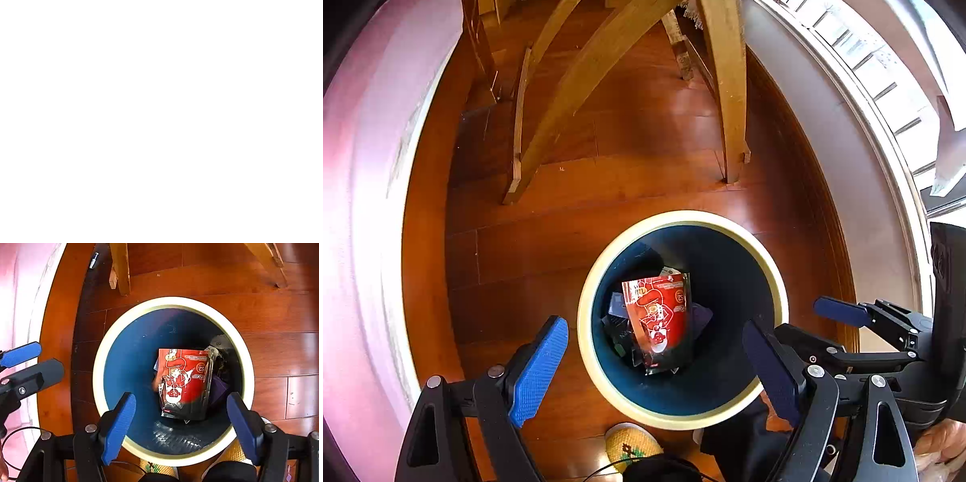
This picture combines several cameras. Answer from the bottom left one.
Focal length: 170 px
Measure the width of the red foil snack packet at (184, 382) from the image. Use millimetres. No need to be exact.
126

